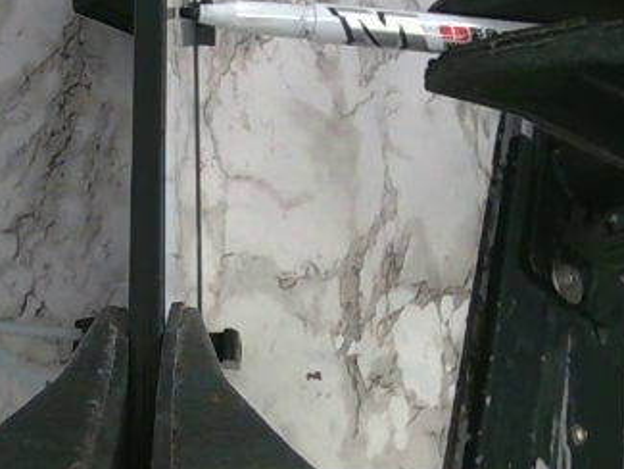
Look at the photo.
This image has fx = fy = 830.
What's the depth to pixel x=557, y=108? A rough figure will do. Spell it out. Twenty-four centimetres.
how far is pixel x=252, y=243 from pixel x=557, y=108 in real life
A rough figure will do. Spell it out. Nineteen centimetres.
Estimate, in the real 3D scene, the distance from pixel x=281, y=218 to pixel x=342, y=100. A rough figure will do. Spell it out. Ten centimetres.
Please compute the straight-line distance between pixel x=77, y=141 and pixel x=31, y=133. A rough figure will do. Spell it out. Two centimetres.
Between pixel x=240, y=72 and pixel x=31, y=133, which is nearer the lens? Pixel x=31, y=133.
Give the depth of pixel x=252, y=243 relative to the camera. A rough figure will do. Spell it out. Forty centimetres.
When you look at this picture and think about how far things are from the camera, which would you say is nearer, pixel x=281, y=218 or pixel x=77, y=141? Pixel x=77, y=141.
